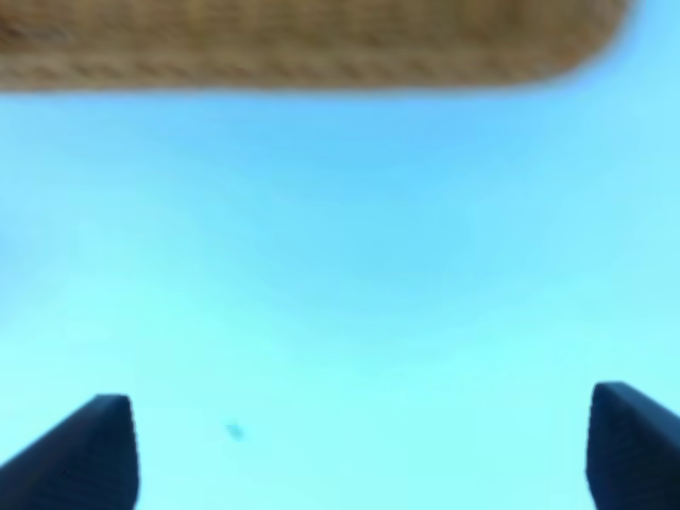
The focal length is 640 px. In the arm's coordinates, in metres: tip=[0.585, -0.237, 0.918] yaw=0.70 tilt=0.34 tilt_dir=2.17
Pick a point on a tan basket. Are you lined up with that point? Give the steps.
Tan basket: at (60, 45)
Spot straight below the gripper: (333, 298)
Error right in the image ≈ -0.114 m
Error up in the image ≈ 0.112 m
Image right, in the arm's axes = (cos(yaw), sin(yaw)) = (cos(0.70), sin(0.70)) = (0.765, 0.644)
Image up, in the arm's axes = (-sin(yaw), cos(yaw)) = (-0.644, 0.765)
Move = error right × image right + error up × image up = -0.114 × (0.765, 0.644) + 0.112 × (-0.644, 0.765) = (-0.159, 0.012) m
Target = tip + move = (0.585, -0.237) + (-0.159, 0.012) = (0.426, -0.225) m
Distance to move = √((-0.159)² + 0.012²) = 0.159 m
Lined up (within 0.02 m)? 0.159 ≥ 0.02, so no
